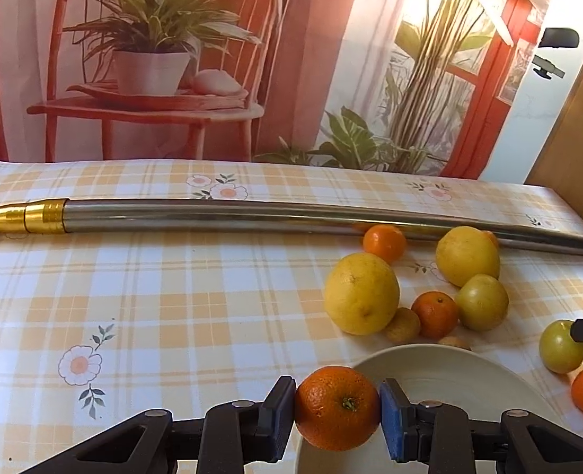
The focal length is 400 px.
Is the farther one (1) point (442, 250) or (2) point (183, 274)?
(1) point (442, 250)

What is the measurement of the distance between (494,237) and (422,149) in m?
0.466

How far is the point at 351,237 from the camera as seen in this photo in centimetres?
37.4

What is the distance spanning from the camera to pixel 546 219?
0.509 m

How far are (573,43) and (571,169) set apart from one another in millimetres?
425

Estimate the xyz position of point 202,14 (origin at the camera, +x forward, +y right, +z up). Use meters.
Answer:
(0.584, -0.157, 0.379)

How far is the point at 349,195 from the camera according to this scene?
0.443m

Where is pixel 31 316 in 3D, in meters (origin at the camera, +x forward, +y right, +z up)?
(0.242, -0.194, -0.050)

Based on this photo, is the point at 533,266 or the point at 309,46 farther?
the point at 309,46

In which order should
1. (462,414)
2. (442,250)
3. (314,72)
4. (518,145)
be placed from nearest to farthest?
(462,414), (442,250), (314,72), (518,145)

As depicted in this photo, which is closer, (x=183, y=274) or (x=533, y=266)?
(x=183, y=274)

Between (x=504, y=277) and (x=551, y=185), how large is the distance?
1.346 feet

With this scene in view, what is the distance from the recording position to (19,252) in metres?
0.288

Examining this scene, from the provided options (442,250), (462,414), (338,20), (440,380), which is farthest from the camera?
(338,20)

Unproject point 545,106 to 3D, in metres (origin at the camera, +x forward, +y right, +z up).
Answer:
(1.012, 0.771, 0.442)

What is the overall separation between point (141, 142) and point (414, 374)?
0.663 meters

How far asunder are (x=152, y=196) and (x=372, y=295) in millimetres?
245

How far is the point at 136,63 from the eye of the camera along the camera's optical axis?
0.620 meters

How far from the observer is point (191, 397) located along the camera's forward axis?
0.222 metres

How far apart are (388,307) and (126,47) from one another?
0.627 meters

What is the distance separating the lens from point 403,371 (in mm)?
244

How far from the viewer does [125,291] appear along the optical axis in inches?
10.95

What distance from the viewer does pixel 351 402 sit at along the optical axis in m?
0.131
